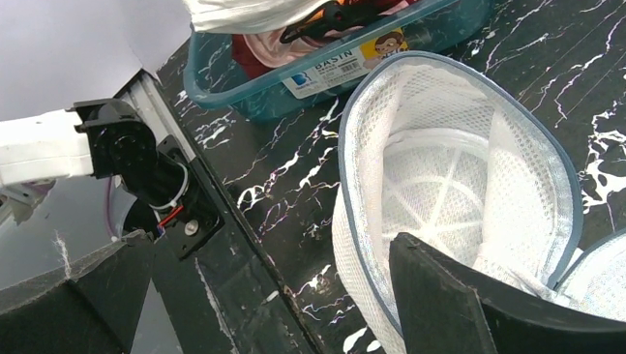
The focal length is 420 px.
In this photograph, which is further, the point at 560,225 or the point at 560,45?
the point at 560,45

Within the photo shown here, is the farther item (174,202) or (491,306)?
(174,202)

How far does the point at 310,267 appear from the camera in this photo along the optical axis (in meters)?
0.39

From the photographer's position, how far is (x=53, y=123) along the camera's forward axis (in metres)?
0.39

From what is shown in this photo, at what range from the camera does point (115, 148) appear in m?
0.41

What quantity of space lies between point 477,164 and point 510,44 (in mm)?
139

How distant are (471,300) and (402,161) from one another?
0.28 m

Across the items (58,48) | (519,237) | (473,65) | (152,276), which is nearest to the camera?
(519,237)

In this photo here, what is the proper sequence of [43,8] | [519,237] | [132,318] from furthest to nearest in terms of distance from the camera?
[43,8] > [519,237] > [132,318]

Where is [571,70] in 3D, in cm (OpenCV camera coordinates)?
(21.3, -8.8, 35.9)

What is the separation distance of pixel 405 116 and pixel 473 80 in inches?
3.37

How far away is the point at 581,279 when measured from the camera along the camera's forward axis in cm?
24.5

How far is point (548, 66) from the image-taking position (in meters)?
0.37

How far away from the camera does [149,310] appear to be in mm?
456

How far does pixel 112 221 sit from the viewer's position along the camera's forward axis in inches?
22.44

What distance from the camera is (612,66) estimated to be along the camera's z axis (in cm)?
34.5

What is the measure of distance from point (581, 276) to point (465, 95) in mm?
137

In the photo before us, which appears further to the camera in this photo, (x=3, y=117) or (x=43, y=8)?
(x=3, y=117)

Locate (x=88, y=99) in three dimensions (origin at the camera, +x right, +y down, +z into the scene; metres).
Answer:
(-0.385, -0.133, 0.699)

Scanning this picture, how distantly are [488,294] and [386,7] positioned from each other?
0.34 meters

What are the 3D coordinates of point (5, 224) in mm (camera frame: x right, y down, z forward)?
(-561, 87, 726)

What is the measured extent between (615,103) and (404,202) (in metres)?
0.17

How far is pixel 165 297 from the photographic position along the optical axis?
0.45m
